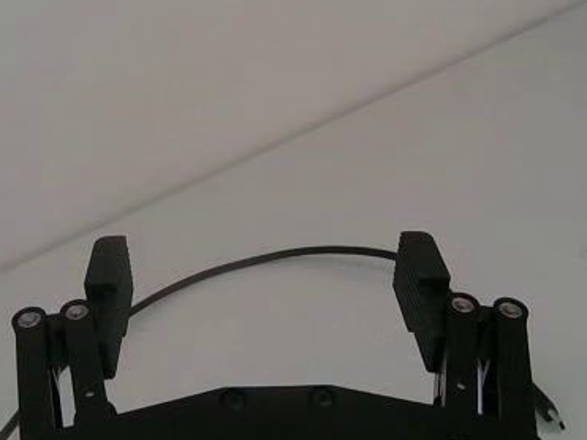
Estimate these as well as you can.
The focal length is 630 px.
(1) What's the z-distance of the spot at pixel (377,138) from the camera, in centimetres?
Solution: around 48.1cm
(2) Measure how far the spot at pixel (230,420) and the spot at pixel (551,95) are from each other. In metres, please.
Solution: around 0.488m
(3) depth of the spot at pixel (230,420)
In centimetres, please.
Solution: around 11.0cm
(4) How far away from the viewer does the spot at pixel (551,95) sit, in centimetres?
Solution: around 52.2cm
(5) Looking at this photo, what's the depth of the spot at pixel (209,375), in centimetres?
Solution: around 29.4cm
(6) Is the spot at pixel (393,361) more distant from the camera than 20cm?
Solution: yes
